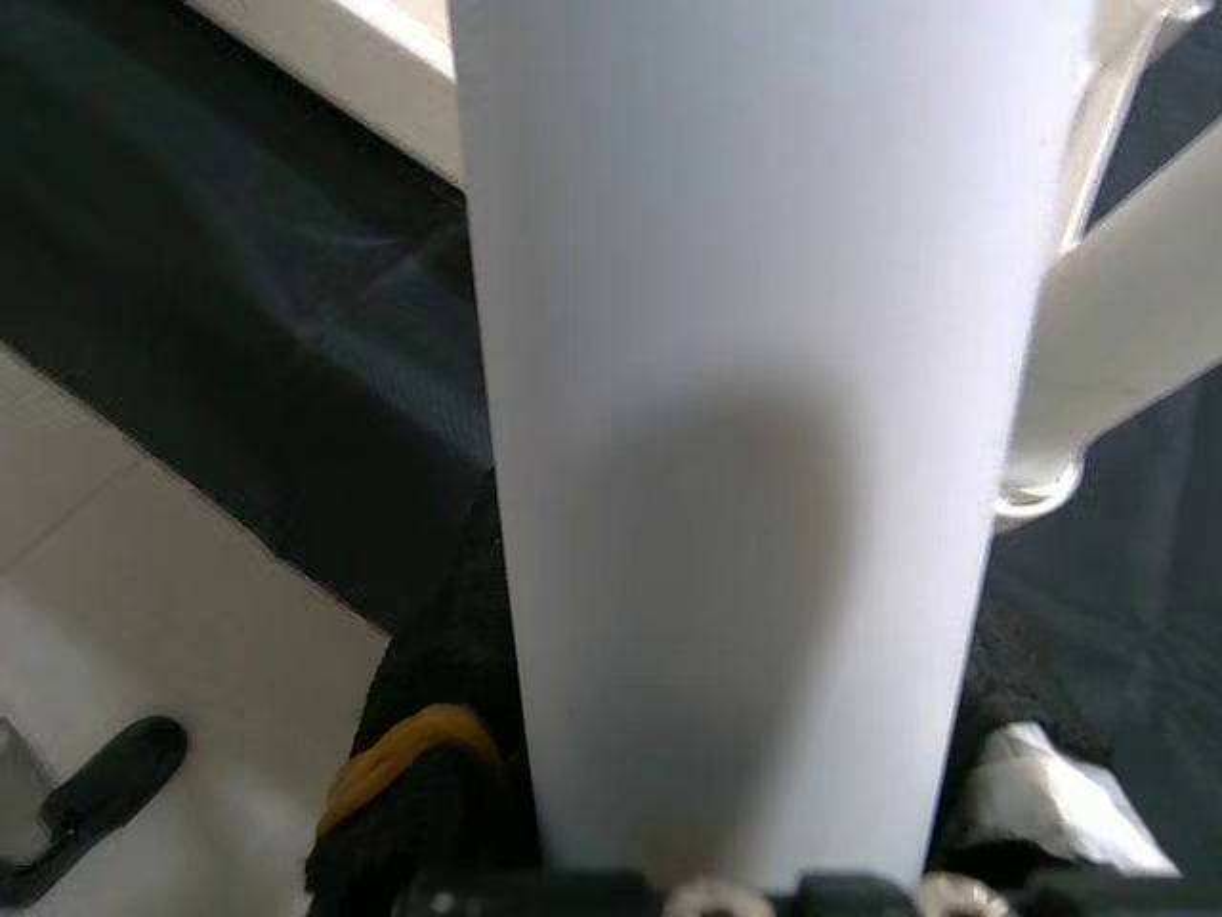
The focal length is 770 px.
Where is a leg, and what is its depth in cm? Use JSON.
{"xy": [745, 421], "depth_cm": 5.0}
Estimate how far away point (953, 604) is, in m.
0.06
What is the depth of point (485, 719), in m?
0.06
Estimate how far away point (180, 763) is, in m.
0.71
